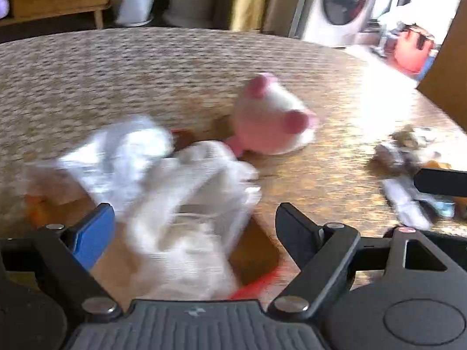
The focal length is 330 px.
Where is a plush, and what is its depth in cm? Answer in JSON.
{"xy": [273, 121], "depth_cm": 38.4}
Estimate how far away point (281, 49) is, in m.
0.704
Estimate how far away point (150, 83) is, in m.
0.524
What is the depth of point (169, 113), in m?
0.474
